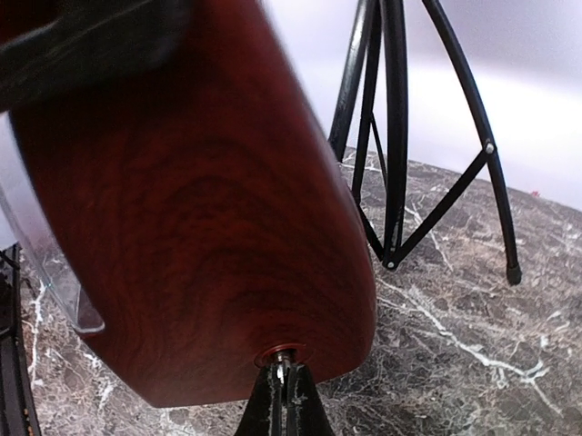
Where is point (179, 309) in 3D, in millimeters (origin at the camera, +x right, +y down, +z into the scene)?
(-25, 22, 71)

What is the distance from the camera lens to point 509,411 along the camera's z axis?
0.534ft

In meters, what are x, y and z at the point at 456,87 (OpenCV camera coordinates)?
(0.316, -0.240, 0.476)

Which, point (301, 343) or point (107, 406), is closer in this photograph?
point (301, 343)

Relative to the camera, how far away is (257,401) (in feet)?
0.23

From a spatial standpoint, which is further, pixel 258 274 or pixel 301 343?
pixel 301 343

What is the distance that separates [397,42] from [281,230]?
22.2cm

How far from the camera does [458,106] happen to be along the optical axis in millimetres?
488

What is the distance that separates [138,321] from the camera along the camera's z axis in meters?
0.07

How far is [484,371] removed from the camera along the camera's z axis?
201 millimetres

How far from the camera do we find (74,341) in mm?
275

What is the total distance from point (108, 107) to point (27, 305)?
46.0 centimetres

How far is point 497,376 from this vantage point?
0.630 feet

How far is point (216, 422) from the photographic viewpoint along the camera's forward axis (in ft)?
0.66

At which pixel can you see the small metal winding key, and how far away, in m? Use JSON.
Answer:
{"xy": [285, 356], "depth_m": 0.089}

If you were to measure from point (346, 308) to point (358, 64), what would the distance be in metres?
0.17

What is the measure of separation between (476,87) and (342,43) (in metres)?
0.49
